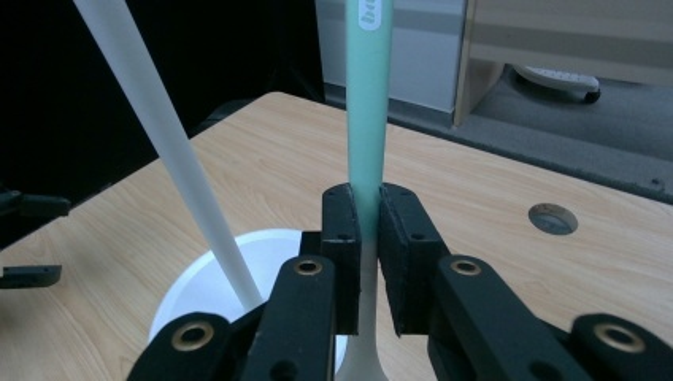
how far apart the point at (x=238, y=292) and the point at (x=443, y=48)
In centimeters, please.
136.6 centimeters.
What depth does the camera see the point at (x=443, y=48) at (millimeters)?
1378 millimeters.
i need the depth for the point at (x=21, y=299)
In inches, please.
15.3 inches.
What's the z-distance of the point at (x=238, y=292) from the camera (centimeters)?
29.6 centimeters.
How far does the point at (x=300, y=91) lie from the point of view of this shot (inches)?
63.8 inches.
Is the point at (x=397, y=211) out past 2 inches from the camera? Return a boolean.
True
